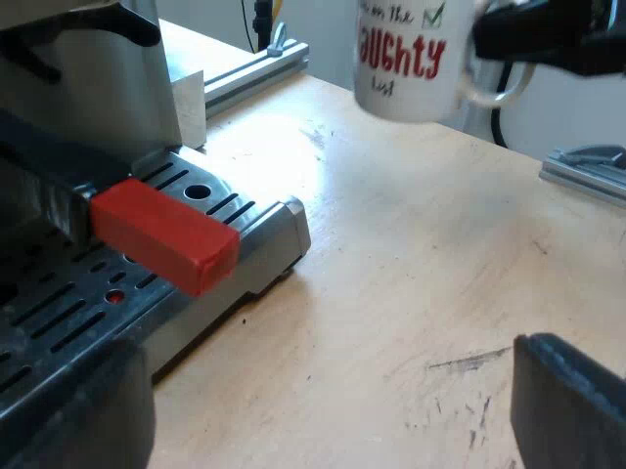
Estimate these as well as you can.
- Work out how far the point at (390,107) is from the camera's viewpoint. No need to be exact.
- It's roughly 0.40 metres from the lens.
- How much farther into the scene does the point at (340,144) lie than the white mug near (406,59)? No need to be exact.
- It's 0.25 metres farther away.
- I'm trying to tell which is farther from the camera, the wooden table near (411,293) or the point at (164,356).
- The wooden table near (411,293) is the more distant one.
- From where this photo was taken, how far away is the point at (88,153)? No need to be exact.
- I'd estimate 0.20 metres.
- I want to know how far the white mug near (406,59) is from the point at (340,144). No need to be exact.
- 0.25 metres or so.
